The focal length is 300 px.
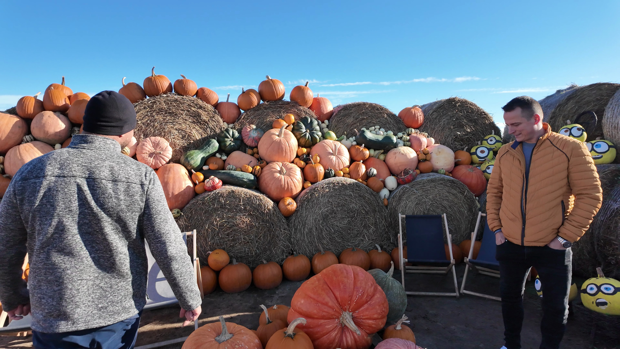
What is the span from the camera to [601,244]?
3.43 meters

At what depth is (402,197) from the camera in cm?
486

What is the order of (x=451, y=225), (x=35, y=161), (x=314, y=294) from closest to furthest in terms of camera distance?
(x=35, y=161) < (x=314, y=294) < (x=451, y=225)

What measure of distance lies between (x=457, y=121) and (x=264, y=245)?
4898mm

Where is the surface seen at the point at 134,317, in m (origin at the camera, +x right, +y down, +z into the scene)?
(-0.86, 0.70, 1.45)

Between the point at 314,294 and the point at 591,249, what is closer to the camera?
the point at 314,294

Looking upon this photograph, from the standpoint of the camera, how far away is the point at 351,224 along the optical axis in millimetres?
4625

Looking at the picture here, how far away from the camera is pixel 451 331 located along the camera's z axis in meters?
2.98

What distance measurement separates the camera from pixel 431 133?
21.0ft

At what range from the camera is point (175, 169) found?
4312 mm

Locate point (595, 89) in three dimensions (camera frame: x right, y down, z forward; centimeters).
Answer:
(485, -145, 501)

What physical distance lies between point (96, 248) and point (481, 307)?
12.7ft

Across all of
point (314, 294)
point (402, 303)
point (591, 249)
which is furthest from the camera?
point (591, 249)

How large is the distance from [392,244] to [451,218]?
107 cm

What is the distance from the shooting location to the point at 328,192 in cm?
450

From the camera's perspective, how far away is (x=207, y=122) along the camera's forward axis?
5.12 metres

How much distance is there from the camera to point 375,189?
5.09m

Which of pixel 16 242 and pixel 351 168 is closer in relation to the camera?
pixel 16 242

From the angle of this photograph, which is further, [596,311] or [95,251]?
[596,311]

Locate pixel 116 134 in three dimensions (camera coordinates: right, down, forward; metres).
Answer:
(-0.93, -0.19, 1.42)

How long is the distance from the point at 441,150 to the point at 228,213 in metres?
4.09

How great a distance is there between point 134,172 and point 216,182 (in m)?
3.00

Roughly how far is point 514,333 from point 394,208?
2.63 metres
